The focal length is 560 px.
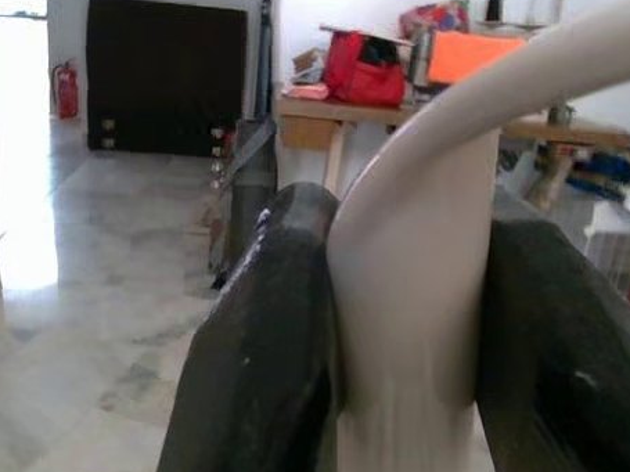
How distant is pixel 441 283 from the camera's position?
67 mm

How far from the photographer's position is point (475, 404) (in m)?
0.082

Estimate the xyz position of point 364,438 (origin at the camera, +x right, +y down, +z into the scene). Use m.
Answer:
(0.007, 0.029, 0.082)

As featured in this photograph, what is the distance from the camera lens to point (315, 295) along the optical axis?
0.070m

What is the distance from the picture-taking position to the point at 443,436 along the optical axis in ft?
0.267

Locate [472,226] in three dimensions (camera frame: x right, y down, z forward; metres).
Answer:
(0.018, -0.001, 0.065)

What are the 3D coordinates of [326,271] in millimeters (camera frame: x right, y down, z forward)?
(2, 5, 74)

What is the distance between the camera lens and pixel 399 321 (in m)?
0.070

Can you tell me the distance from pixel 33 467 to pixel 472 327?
1218mm

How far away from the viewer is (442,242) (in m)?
0.065

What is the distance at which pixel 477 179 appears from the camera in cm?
6.3

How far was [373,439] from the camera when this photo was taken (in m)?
0.082

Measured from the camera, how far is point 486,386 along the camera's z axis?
0.076 metres

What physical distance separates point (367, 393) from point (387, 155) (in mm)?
35
